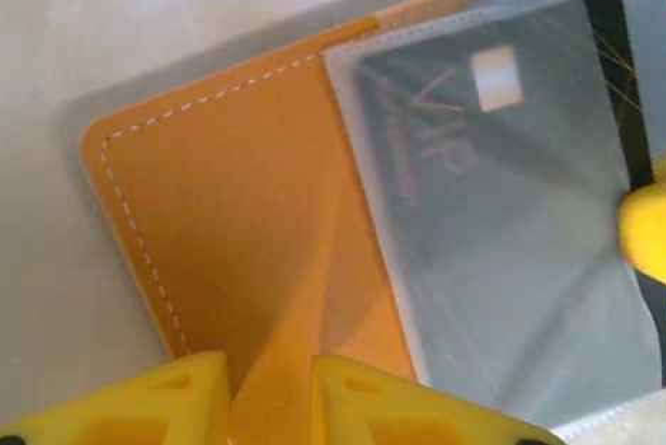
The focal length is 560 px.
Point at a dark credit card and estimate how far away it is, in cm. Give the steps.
Pixel: (502, 231)
Edge pixels: (484, 24), (575, 416)
Apparent span = √((575 − 484)² + (416 − 24)²) = 402 px
Real span ≈ 8.4 cm
Distance from the camera = focal length × real span ÷ apparent span = 560 × 8.4 ÷ 402 = 11.7 cm
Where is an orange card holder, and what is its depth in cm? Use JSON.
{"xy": [246, 259], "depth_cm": 9.7}
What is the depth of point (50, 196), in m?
0.09
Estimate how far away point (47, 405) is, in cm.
8.7
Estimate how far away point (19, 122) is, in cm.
8.7
